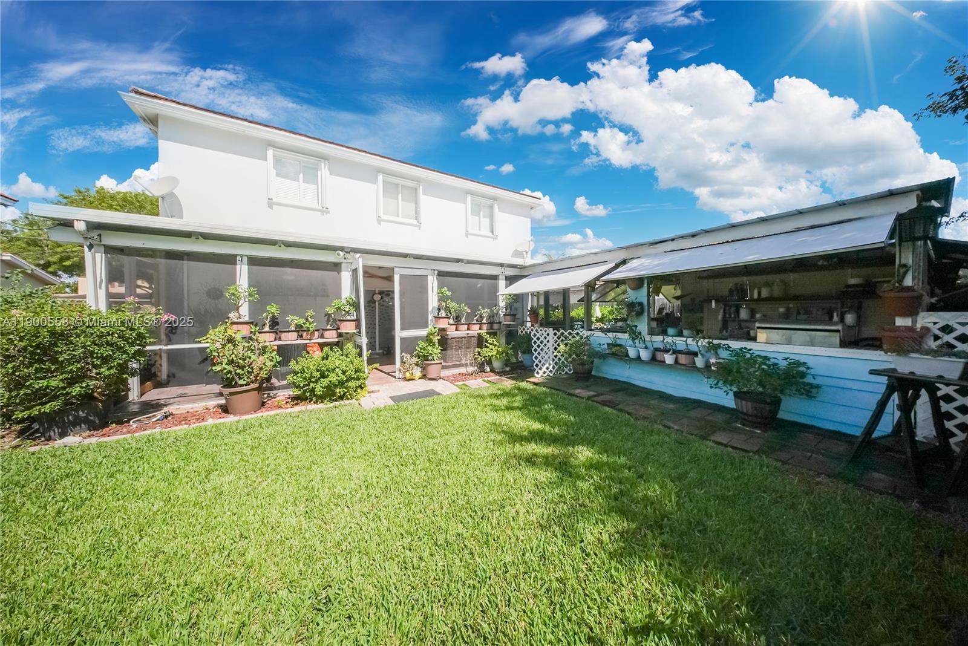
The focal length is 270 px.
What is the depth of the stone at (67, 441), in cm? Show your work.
Opposite edges: (53, 442), (84, 439)
True span ≈ 30.8 cm
Span in the image = √((84 − 53)² + (442 − 439)²) = 31 px
Distance = focal length × true span ÷ span in the image = 270 × 30.8 ÷ 31 = 268.3 cm
